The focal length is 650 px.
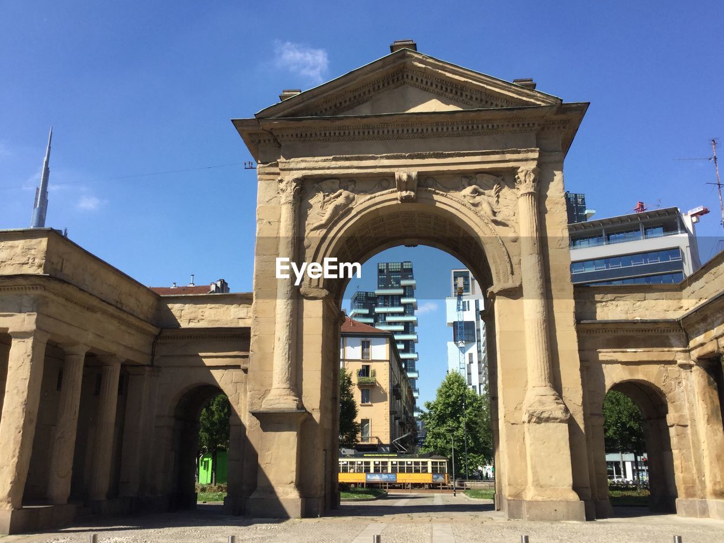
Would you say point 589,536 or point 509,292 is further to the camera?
point 509,292

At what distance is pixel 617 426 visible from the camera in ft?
129

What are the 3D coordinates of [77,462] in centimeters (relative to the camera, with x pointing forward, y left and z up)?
(2246, 980, -660)

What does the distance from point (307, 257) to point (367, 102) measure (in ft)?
19.5

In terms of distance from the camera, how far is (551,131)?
21885mm

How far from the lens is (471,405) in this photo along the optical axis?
65.2 m

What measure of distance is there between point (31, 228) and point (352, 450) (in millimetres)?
41642

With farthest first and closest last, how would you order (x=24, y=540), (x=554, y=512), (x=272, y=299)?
(x=272, y=299) → (x=554, y=512) → (x=24, y=540)

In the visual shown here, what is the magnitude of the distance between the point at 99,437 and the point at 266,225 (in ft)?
28.0

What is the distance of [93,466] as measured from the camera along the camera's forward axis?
19.9m

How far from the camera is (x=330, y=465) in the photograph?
76.1 feet

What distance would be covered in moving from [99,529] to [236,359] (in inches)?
298

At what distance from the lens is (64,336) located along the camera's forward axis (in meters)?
17.5

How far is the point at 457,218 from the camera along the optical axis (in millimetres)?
21565

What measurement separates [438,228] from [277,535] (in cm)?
1300

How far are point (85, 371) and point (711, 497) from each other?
20.7 m

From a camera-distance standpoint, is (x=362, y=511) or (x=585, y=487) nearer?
(x=585, y=487)

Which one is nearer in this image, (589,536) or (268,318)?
(589,536)

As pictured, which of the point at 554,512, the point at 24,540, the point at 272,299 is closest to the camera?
the point at 24,540

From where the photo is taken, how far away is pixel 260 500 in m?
19.1

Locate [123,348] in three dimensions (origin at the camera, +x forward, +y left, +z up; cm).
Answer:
(2096, 769, -248)

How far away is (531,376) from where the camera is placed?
19.6 meters

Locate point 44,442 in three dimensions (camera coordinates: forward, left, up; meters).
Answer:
(20.66, 10.08, -5.43)
